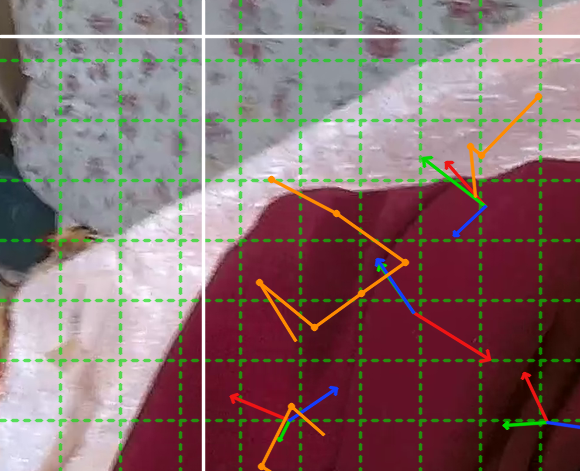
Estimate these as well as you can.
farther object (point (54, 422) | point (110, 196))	point (110, 196)
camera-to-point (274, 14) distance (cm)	37.3
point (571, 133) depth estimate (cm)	22.6
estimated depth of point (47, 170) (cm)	81.0
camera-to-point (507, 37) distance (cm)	23.4
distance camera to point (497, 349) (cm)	9.9
